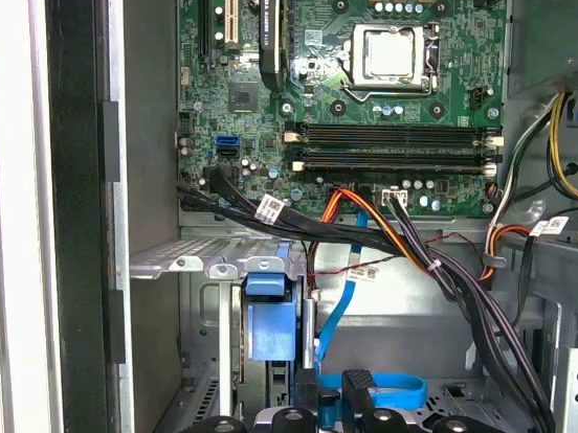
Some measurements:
Measure the straight-line distance from the spot at pixel [58, 283] to the spot at pixel [263, 25].
[a] 3.9 in
[b] 12.7 in
[c] 7.0 in
Answer:
c
How far off is the spot at pixel [569, 232] from the spot at pixel [562, 390]?
[a] 11.3 in
[b] 4.0 in
[c] 6.7 in
Answer:
c
Give the 3D distance separating the spot at pixel [156, 337] and the spot at pixel [347, 287].
[a] 7.8 in
[b] 5.2 in
Answer:
b
